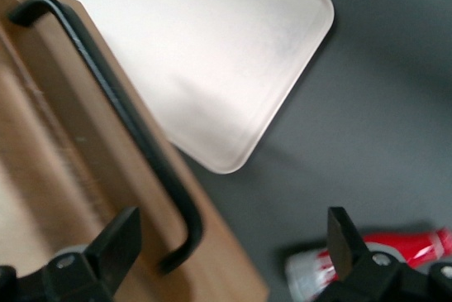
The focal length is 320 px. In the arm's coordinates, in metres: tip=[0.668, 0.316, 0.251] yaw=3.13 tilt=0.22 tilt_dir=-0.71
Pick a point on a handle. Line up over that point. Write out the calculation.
Handle: at (192, 222)
Going straight down, the gripper lands at: (280, 146)
Error right in the image ≈ -0.018 m
Error up in the image ≈ -0.004 m
Image right, in the arm's axes = (cos(yaw), sin(yaw)) = (cos(3.13), sin(3.13)) = (-1.000, 0.012)
Image up, in the arm's axes = (-sin(yaw), cos(yaw)) = (-0.012, -1.000)
Move = error right × image right + error up × image up = -0.018 × (-1.000, 0.012) + (-0.004) × (-0.012, -1.000) = (0.018, 0.004) m
Goal = tip + move = (0.668, 0.316) + (0.018, 0.004) = (0.686, 0.320) m
Length of the move = √(0.018² + 0.004²) = 0.018 m
Lined up before the move (within 0.02 m)? 0.018 < 0.02, so yes
